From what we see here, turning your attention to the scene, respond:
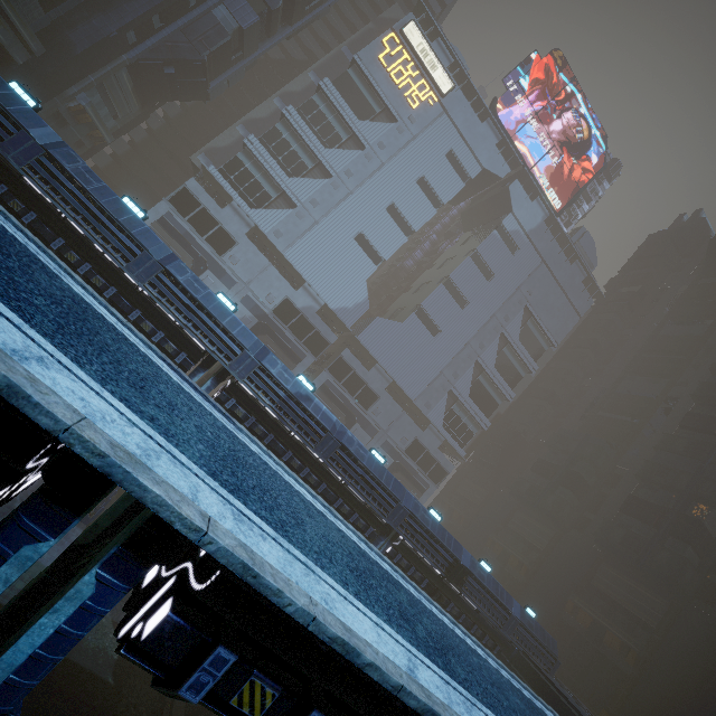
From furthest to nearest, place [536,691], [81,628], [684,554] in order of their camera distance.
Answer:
[684,554]
[536,691]
[81,628]

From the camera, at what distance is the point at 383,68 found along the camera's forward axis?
149 ft

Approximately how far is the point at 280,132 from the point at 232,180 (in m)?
8.37

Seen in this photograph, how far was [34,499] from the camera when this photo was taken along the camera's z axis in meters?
3.01

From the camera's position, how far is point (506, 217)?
52.5 metres

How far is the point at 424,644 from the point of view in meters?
5.30

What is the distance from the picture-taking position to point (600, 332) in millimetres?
60656

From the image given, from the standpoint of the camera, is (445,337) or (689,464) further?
(445,337)

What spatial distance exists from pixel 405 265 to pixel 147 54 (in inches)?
2159

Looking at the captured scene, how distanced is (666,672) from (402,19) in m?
73.5

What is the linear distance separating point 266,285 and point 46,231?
27454 millimetres

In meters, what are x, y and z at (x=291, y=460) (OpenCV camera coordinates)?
(-3.50, 5.38, 18.83)

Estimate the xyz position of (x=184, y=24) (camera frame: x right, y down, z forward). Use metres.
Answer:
(-16.31, -31.31, 33.56)

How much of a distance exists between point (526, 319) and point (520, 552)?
3247cm

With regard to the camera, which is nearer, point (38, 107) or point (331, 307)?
point (38, 107)

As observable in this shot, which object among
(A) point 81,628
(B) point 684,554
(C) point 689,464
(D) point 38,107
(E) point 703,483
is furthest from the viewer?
(C) point 689,464

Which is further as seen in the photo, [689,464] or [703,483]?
[689,464]

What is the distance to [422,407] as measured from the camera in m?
49.7

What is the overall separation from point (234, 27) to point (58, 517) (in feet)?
157

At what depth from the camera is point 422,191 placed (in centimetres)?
4809

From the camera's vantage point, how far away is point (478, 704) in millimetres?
5051

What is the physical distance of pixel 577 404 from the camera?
55969 mm

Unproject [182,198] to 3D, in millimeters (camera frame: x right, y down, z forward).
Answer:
(-19104, -17395, 39062)
